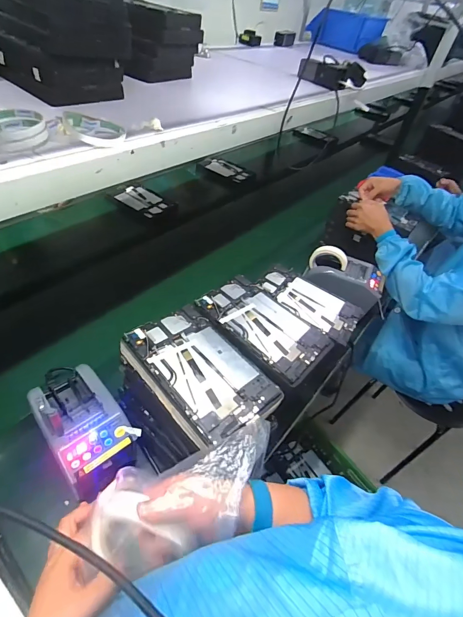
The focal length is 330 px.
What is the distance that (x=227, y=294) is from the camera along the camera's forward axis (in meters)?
0.685

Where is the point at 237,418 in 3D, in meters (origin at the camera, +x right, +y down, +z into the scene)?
(0.007, 0.157, 0.485)

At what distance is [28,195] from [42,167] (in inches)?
1.65

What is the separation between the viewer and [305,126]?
217.1 cm

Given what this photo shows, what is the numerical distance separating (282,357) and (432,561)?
0.398 meters

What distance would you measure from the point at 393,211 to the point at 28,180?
1112 millimetres

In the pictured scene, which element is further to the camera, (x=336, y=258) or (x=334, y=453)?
(x=334, y=453)

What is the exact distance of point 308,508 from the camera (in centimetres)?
34.3

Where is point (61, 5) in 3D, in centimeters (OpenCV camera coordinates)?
(-26.2, -46.6, 47.2)

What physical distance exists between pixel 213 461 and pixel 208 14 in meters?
1.650

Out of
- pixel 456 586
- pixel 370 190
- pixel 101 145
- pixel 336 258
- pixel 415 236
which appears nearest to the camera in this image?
pixel 456 586

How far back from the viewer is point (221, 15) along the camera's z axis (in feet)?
4.240

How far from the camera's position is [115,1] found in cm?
53.7

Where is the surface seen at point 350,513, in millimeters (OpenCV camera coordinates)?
(112, 196, 336)

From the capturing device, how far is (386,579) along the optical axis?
206 millimetres

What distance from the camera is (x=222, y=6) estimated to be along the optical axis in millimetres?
1269

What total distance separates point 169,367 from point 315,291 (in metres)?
0.452

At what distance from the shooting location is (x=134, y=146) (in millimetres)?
487

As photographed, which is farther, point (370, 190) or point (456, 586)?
point (370, 190)

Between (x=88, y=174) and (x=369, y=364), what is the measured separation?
1.117m

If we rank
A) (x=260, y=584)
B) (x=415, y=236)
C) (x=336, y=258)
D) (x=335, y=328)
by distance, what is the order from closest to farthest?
(x=260, y=584) < (x=335, y=328) < (x=336, y=258) < (x=415, y=236)

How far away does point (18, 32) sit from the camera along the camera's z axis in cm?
53.2
